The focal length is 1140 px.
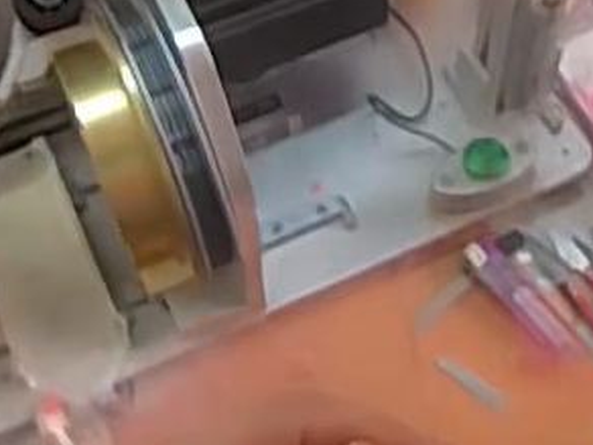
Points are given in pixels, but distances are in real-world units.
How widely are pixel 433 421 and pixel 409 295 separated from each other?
0.217 ft

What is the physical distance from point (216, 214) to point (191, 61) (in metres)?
0.059

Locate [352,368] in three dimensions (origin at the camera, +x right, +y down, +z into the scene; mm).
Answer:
(28, 72, 572)

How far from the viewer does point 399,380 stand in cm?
57.1

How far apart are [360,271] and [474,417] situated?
0.093 metres

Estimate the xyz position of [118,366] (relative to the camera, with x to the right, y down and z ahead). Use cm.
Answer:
(-8.5, 6.9, 55.7)

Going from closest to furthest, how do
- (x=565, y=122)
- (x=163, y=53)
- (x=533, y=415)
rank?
1. (x=163, y=53)
2. (x=533, y=415)
3. (x=565, y=122)

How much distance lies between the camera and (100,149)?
1.418 feet

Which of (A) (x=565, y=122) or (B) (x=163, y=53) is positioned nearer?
(B) (x=163, y=53)

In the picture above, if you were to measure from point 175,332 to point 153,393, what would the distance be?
32 millimetres

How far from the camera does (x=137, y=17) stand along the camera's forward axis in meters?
0.441

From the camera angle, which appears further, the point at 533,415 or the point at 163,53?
the point at 533,415

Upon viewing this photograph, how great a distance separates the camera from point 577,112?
2.048ft

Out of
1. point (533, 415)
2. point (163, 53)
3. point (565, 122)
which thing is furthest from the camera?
point (565, 122)

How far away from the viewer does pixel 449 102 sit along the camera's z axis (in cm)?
62.6

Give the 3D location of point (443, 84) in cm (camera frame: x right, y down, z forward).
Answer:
(8.3, -7.7, 63.2)

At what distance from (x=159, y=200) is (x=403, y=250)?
0.186m

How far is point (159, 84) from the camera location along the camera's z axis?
421 millimetres

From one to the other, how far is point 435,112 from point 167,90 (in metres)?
0.236

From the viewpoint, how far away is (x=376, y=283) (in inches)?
23.31

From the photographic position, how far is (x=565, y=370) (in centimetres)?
56.9

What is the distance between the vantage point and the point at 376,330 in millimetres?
583
